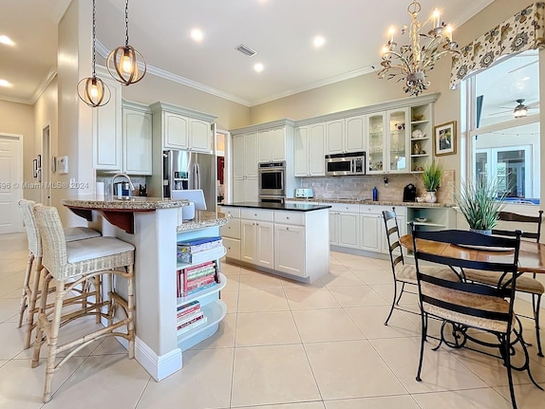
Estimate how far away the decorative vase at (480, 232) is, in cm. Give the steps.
Opposite edges: (469, 231), (492, 231)
Physical span ~ 15.8 cm
Apparent span = 492 - 469 = 23 px
Focal length ~ 250 px
Depth = focal length * physical span / apparent span = 250 * 15.8 / 23 = 171.7 cm
